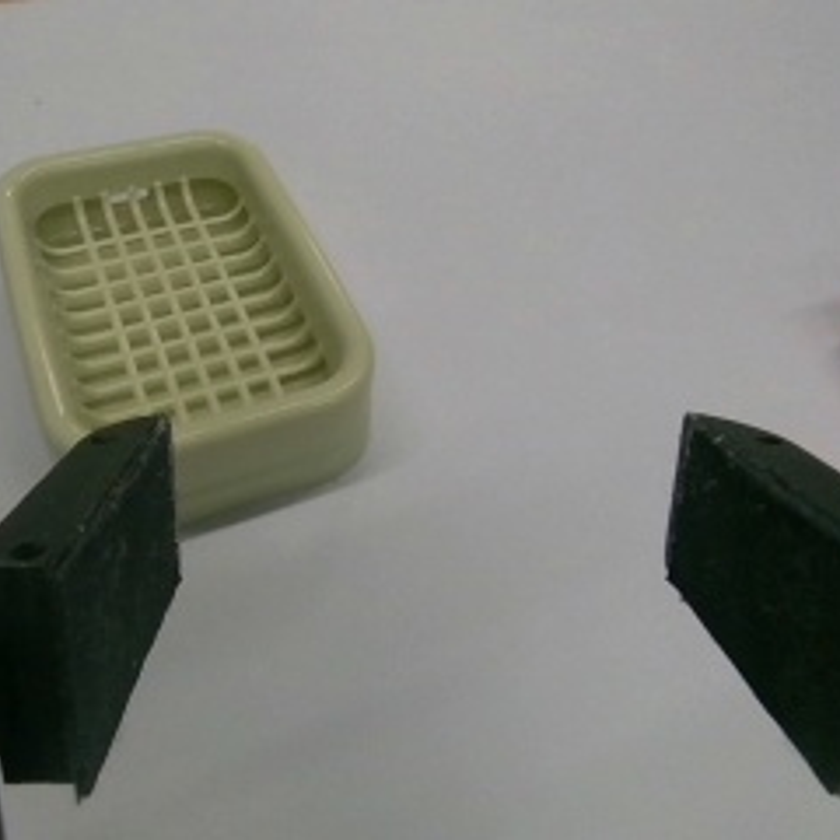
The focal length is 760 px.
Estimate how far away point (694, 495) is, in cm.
9.5
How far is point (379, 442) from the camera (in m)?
0.218
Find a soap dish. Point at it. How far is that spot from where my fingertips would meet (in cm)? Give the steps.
Where the fingertips would meet: pixel (408, 470), depth ~ 11.4 cm
Soap dish: pixel (183, 323), depth ~ 21.9 cm
Forward = object depth - fingertip depth = 21.9 - 11.4 = 10.5 cm
Right of the fingertips ~ -5.5 cm
Down from the fingertips ~ -3.5 cm
Distance = sqrt(forward**2 + right**2 + down**2) = sqrt(10.5**2 + (-5.5)**2 + (-3.5)**2) = 12.4 cm
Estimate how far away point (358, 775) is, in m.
0.164
